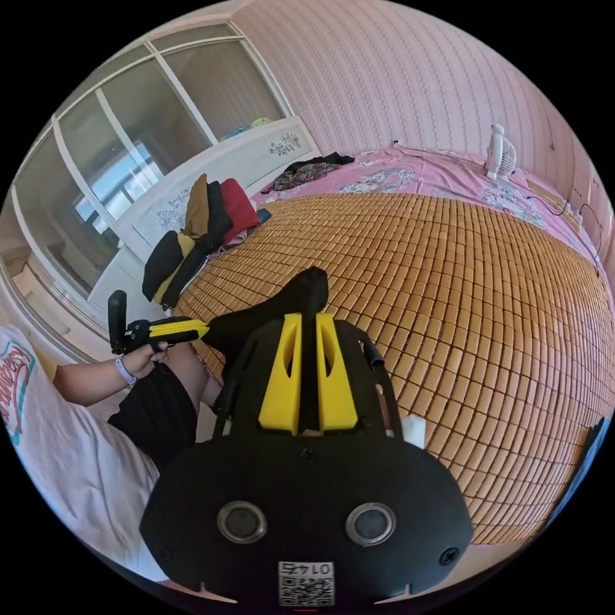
distance from camera to the point at (196, 305) in centimetres?
Answer:
about 57.3 cm
The point at (266, 391) and the point at (269, 225): distance in centimetres?
Answer:
about 78.3 cm
depth of the point at (348, 285)
Give it in centimetres.
Answer:
about 37.5 cm
Depth estimate for the point at (375, 338), please. Give it in centimetres.
Answer:
about 28.5 cm
does the camera sit more than 50 cm from the point at (471, 316)
Answer yes or no.
Answer:
no
Any idea how far the point at (265, 241) is from the point at (348, 285) in centimetres?
Answer:
about 41.4 cm
Nearer to camera: the point at (269, 225), or the point at (266, 391)?
Answer:
the point at (266, 391)
